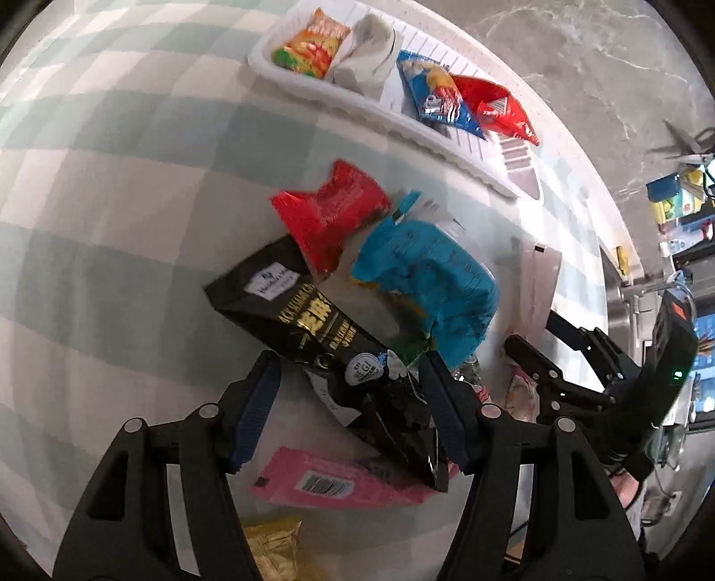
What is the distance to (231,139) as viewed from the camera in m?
0.151

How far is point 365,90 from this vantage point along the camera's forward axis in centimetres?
16.6

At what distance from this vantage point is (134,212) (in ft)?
0.391

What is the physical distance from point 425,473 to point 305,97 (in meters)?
0.272

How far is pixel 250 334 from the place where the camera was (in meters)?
0.137

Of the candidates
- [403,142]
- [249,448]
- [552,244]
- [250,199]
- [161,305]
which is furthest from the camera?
[552,244]

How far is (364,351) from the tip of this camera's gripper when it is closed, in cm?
0.9

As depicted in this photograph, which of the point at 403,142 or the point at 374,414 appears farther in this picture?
the point at 403,142

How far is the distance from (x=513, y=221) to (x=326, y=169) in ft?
0.726

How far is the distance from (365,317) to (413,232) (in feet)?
0.189

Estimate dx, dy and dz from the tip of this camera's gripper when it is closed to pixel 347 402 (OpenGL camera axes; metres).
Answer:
(-0.003, -0.026, -0.006)

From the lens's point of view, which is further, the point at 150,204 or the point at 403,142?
the point at 403,142

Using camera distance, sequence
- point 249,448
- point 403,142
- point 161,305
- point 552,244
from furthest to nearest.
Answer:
point 552,244
point 403,142
point 161,305
point 249,448

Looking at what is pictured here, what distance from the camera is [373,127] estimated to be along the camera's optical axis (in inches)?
7.96

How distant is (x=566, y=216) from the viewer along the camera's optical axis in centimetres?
37.0

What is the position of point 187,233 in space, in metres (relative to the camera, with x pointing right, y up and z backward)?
(-0.093, 0.030, -0.132)

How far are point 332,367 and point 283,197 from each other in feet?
0.321

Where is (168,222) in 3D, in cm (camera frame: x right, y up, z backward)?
(-10.5, 3.7, -12.8)

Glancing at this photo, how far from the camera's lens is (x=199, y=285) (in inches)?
5.05

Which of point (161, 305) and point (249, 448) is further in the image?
point (161, 305)

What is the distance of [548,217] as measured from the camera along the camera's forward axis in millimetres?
323

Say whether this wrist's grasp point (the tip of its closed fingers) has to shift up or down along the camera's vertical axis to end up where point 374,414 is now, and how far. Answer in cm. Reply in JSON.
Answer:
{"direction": "down", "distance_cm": 3.2}

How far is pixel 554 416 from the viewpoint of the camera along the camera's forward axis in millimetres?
124

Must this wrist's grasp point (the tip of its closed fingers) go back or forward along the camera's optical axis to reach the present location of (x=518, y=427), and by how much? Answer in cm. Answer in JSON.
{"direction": "back", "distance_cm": 6.6}

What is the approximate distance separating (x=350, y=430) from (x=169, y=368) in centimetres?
10.7

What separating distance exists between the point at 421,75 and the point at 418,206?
178 millimetres

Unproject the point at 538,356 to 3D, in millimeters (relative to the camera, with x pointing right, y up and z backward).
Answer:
(142, -53, -172)
